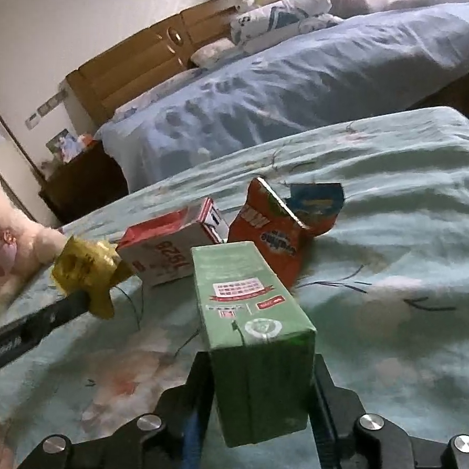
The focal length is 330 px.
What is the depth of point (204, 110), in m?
0.527
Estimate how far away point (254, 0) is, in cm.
129.4
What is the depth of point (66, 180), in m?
1.835
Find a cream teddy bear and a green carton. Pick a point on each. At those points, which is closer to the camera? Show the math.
Cream teddy bear: pixel (14, 246), depth ≈ 43.9 cm
Green carton: pixel (259, 335), depth ≈ 9.2 cm
Depths: 9.2 < 43.9
Closer: green carton
